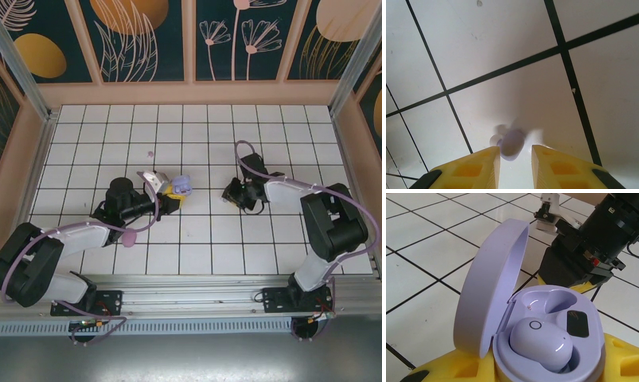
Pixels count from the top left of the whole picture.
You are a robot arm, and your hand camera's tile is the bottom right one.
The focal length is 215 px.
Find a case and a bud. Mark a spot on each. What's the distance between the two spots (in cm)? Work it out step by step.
Case: at (485, 291), depth ≈ 5.5 cm
Bud: at (540, 344), depth ≈ 6.6 cm
Gap across the image ≈ 2.2 cm
Depth gap = 6.6 - 5.5 = 1.1 cm
Straight-line distance = √(gap across the image² + depth gap²) = √(2.2² + 1.1²) = 2.5 cm
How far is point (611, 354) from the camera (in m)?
0.07
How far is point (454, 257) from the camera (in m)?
0.35
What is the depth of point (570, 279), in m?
0.24
